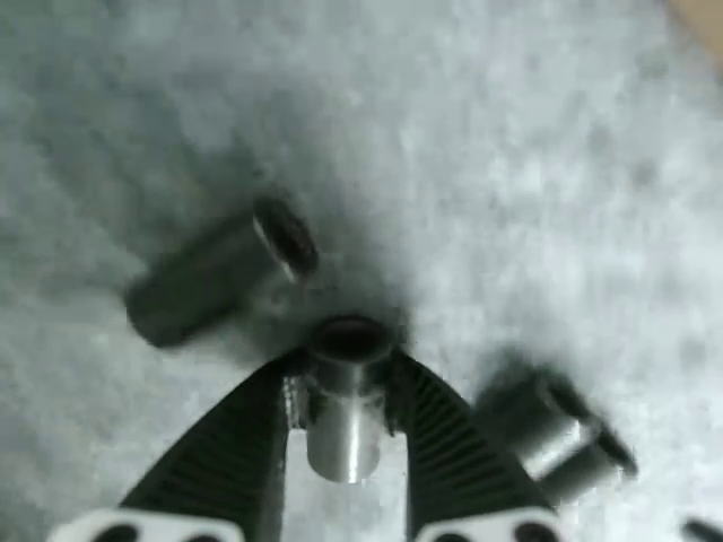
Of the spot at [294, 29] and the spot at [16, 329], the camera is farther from the spot at [16, 329].
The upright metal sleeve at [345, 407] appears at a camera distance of 10.3cm.
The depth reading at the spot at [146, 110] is 8.6cm.
